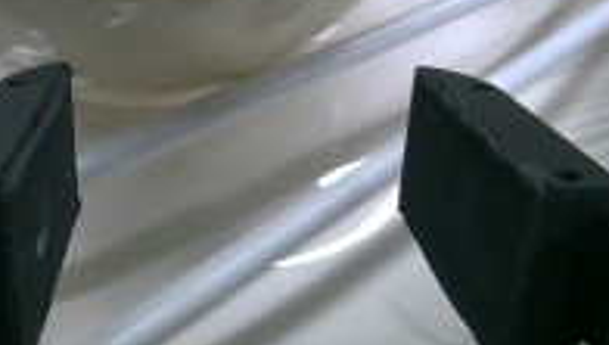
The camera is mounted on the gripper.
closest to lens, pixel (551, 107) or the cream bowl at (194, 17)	cream bowl at (194, 17)
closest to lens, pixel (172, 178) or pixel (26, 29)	pixel (26, 29)
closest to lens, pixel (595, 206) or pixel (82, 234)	pixel (595, 206)
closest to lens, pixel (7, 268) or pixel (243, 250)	pixel (7, 268)
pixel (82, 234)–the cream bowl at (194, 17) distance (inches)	2.4
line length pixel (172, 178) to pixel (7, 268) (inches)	3.1
